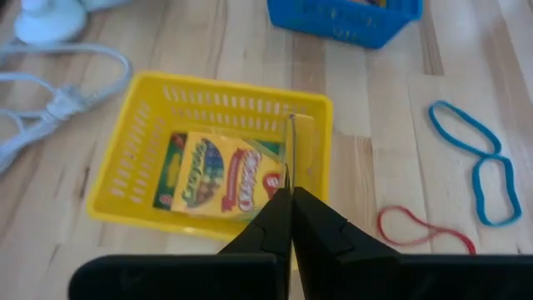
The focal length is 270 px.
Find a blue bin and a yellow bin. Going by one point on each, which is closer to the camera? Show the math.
Blue bin: at (361, 24), depth ≈ 26.7 cm
Yellow bin: at (187, 102), depth ≈ 22.4 cm
Compare the depths: 22.4 < 26.7
Closer: yellow bin
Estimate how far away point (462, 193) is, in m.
0.244
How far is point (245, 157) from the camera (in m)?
0.232
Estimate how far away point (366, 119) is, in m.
0.267
